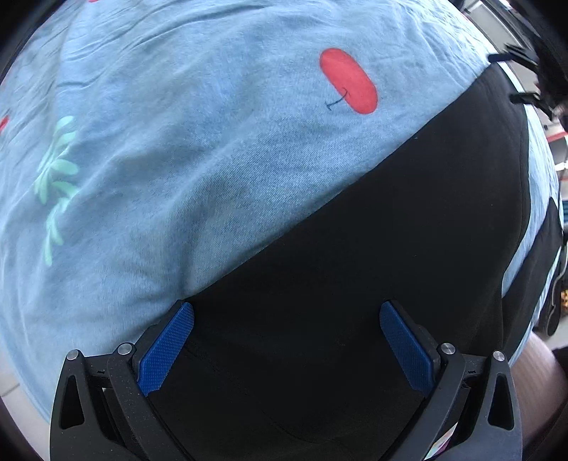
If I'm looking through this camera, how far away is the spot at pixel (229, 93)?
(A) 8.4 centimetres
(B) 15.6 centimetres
A

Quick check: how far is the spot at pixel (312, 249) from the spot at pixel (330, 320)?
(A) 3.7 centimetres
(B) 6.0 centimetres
A

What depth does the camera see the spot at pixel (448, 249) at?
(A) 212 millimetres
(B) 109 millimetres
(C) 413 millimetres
B

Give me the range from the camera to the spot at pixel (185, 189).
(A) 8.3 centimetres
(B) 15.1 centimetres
A

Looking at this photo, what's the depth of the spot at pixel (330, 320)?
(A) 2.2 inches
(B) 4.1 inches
B

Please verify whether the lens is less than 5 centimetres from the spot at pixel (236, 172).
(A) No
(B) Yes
A

